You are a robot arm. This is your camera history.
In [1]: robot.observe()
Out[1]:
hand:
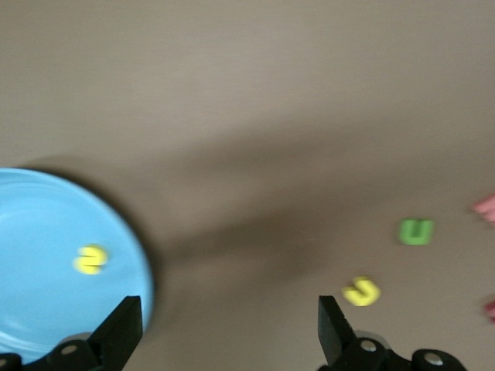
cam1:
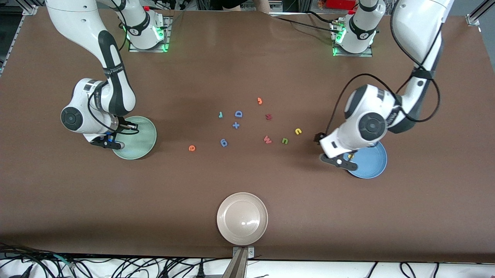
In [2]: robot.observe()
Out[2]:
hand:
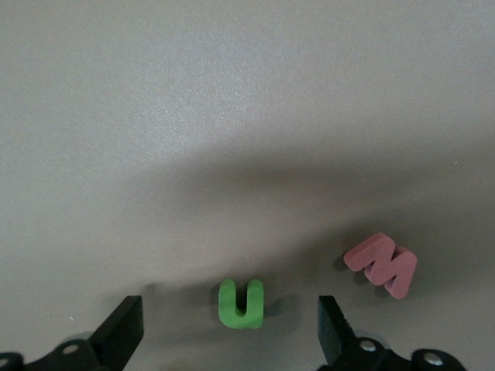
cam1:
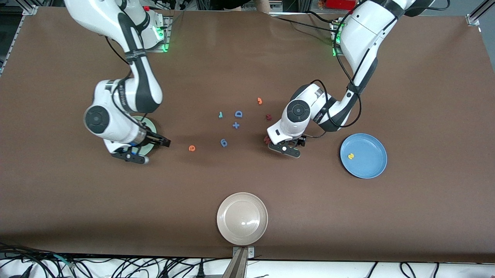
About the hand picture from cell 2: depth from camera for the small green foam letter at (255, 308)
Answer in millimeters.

The small green foam letter at (255, 308) has a depth from the camera of 156 millimetres.

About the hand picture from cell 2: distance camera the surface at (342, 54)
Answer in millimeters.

The scene depth at the surface at (342, 54) is 144 millimetres.

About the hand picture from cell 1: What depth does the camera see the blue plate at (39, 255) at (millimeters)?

Measured from the camera, the blue plate at (39, 255) is 258 millimetres away.

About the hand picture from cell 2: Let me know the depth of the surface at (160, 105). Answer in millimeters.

Measured from the camera, the surface at (160, 105) is 148 millimetres away.

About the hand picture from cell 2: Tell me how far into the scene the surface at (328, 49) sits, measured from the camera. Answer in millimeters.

By my estimate, the surface at (328, 49) is 143 millimetres from the camera.

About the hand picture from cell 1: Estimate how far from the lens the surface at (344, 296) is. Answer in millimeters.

The camera sees the surface at (344, 296) at a depth of 287 millimetres.

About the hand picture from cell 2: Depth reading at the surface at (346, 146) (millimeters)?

The surface at (346, 146) has a depth from the camera of 150 millimetres.

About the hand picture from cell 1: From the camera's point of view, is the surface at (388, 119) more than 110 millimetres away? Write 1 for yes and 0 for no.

1

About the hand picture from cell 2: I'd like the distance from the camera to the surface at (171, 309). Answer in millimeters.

The camera is separated from the surface at (171, 309) by 164 millimetres.

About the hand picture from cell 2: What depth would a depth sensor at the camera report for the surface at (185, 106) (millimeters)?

Looking through the camera, the surface at (185, 106) is about 148 millimetres away.

